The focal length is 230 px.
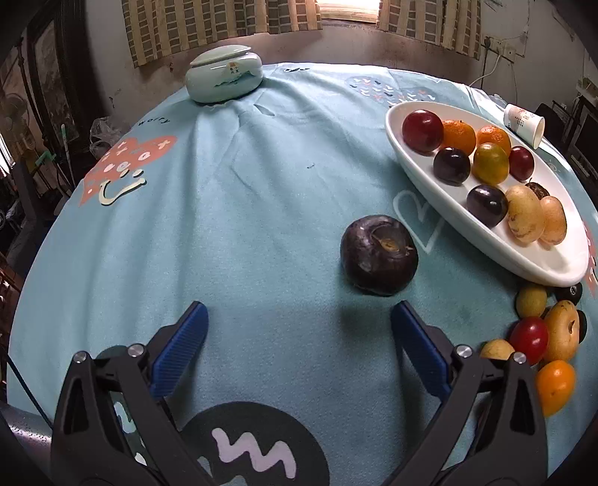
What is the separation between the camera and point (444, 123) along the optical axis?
17.2cm

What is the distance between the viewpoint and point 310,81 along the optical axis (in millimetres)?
325

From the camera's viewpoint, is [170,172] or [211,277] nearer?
[211,277]

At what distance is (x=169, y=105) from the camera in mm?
322

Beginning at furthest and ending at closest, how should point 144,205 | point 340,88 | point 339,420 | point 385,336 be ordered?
point 340,88 > point 144,205 > point 385,336 > point 339,420

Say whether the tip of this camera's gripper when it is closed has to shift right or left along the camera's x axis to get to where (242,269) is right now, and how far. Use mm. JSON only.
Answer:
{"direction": "left", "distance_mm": 32}

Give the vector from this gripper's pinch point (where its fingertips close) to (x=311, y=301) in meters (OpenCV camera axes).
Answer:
(0.007, -0.001, -0.014)

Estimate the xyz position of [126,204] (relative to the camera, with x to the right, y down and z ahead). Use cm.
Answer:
(-16.0, -3.0, 16.8)

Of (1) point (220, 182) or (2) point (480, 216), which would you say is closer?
(2) point (480, 216)

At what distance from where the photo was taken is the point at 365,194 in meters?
0.161

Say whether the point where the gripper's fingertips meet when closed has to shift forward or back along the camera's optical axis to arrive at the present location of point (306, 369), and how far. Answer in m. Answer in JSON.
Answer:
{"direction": "back", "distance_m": 0.035}

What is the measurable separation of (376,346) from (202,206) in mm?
146

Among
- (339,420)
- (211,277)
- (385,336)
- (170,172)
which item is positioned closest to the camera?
(339,420)

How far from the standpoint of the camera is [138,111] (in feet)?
2.957

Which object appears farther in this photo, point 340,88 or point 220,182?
point 340,88

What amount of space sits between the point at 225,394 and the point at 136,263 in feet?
0.348

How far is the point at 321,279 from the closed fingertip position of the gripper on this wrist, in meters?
0.018

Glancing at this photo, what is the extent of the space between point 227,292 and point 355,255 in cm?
7.1

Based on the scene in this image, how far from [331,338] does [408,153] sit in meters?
0.167

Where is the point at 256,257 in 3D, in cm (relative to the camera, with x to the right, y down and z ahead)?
(-2.4, 1.2, 13.3)

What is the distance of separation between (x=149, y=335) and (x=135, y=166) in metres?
0.204

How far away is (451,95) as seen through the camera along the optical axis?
1.074 ft

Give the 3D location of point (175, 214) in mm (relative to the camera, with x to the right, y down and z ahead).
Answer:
(-94, -17, 157)

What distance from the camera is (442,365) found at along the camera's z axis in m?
0.060

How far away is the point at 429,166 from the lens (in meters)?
0.171

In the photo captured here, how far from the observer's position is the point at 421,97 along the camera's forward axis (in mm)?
303

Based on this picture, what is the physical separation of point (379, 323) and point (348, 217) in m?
0.072
